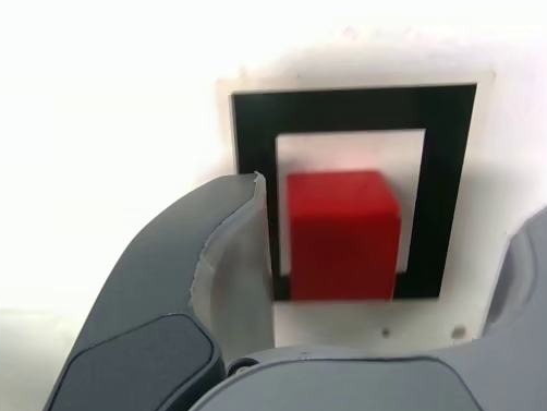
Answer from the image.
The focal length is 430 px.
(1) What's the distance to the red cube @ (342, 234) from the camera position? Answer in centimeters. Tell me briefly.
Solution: In camera coordinates, the red cube @ (342, 234) has a depth of 15.8 centimeters.
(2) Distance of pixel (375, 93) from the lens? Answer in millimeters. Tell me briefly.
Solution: From the viewpoint of this photo, pixel (375, 93) is 172 millimeters away.
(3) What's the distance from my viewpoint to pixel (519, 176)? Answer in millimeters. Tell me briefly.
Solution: In camera coordinates, pixel (519, 176) has a depth of 187 millimeters.
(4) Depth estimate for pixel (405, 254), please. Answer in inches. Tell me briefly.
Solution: The camera is separated from pixel (405, 254) by 8.0 inches.
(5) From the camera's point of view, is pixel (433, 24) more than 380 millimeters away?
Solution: nope
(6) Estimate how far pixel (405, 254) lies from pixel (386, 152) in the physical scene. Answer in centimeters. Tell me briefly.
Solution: The estimated distance from pixel (405, 254) to pixel (386, 152) is 5.3 centimeters.
